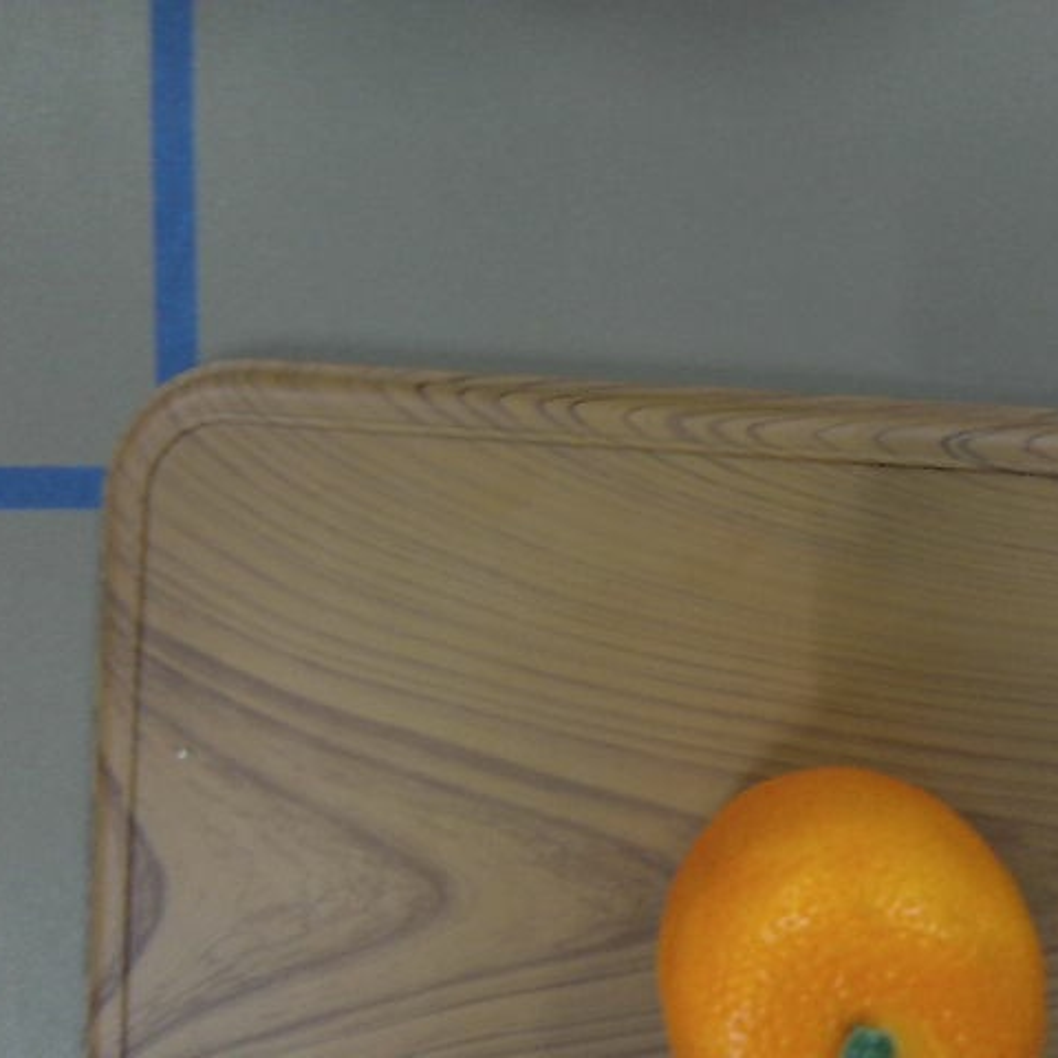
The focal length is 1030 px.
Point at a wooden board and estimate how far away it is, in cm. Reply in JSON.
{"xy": [452, 640], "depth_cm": 22.8}
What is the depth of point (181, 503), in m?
0.229
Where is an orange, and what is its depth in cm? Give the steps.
Location: (845, 920)
Edges: (664, 912), (1028, 912)
Size in pixels = 1028 - 664 = 364 px
Actual size ≈ 6.7 cm
Distance = focal length * actual size / size in pixels = 1030 * 6.7 / 364 = 19.0 cm
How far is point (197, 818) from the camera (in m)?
0.232
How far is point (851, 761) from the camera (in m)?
0.227
